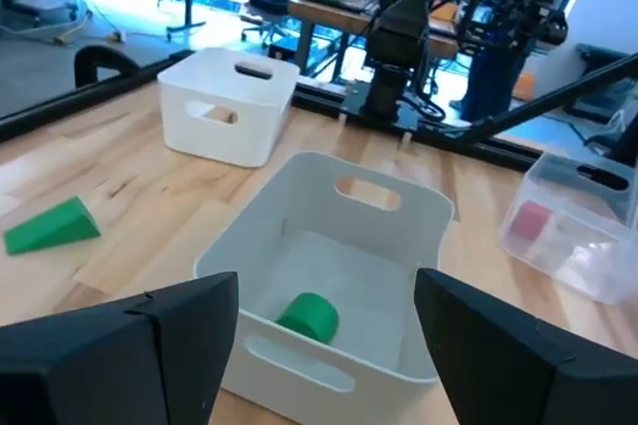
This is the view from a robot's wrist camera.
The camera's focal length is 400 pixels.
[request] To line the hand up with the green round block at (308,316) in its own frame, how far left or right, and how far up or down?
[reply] right 0.1 centimetres, down 10.0 centimetres
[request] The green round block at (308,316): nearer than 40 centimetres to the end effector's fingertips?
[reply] yep
